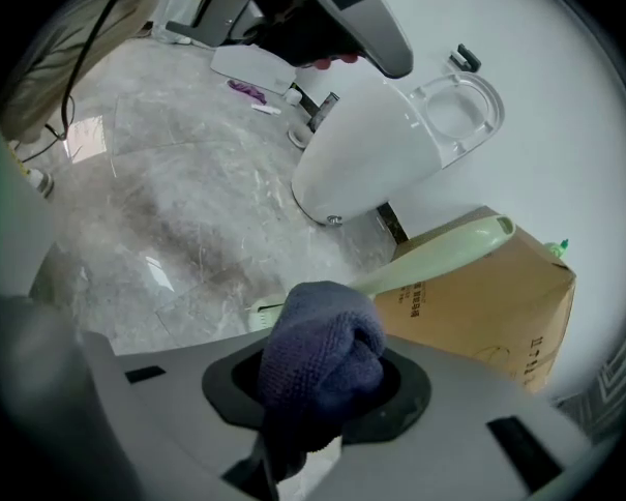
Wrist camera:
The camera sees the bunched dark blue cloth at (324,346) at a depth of 6.1 centimeters.
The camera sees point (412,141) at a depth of 24.1 centimeters.
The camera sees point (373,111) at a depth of 23.6 centimeters.
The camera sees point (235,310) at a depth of 29.8 centimeters.
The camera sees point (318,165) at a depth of 39.7 centimeters.
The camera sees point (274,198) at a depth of 47.7 centimeters.
